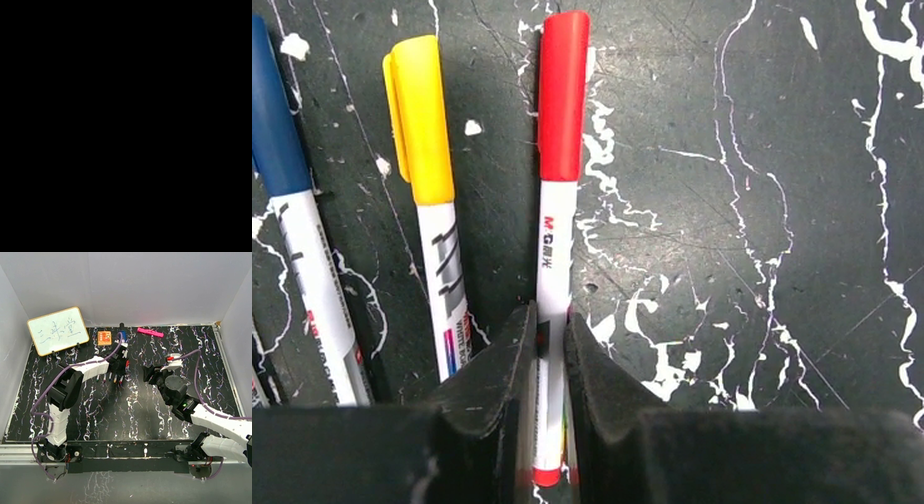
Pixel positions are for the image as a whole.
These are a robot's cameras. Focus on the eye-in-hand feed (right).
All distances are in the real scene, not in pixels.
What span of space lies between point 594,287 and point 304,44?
104 millimetres

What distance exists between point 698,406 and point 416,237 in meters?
0.111

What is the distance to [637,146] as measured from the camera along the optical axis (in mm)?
146

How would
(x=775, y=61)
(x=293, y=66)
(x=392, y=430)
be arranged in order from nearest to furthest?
(x=392, y=430)
(x=293, y=66)
(x=775, y=61)

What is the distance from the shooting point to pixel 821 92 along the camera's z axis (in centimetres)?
15.4

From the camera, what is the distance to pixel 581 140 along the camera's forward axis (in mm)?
133

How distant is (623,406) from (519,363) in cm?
3.0

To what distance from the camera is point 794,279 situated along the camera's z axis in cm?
16.9

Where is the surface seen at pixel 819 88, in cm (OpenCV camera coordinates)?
(7.0, -5.0, 15.3)

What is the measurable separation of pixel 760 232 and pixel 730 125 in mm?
36

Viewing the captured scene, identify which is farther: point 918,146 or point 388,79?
point 918,146

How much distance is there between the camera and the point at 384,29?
12.4cm

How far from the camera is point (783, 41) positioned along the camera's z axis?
0.147m

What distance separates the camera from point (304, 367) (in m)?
0.141

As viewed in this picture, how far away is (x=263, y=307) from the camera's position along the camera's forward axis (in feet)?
0.442

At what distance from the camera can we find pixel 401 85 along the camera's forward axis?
4.66 inches

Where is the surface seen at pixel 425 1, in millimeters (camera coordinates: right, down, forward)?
(-42, -65, 124)

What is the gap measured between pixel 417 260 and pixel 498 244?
0.024 m

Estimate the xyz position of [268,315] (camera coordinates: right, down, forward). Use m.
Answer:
(-0.092, 0.018, 0.136)

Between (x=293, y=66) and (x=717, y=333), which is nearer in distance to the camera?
(x=293, y=66)

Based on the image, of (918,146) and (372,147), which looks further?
(918,146)

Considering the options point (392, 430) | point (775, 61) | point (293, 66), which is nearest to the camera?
point (392, 430)

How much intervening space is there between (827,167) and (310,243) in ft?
0.509
